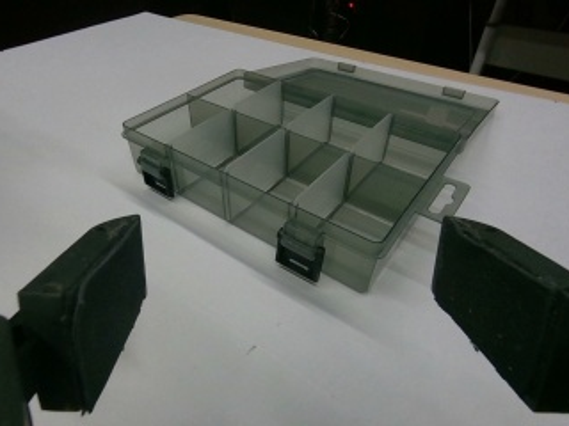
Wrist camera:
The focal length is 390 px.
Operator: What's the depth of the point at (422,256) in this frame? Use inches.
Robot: 9.3 inches
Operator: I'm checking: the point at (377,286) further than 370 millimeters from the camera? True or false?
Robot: false
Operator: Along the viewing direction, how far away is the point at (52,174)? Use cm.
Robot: 28.4 centimeters
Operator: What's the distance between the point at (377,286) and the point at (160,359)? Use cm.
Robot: 12.0 centimeters
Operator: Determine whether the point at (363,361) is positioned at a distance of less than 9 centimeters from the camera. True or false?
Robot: false
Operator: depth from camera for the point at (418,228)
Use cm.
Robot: 25.5 centimeters
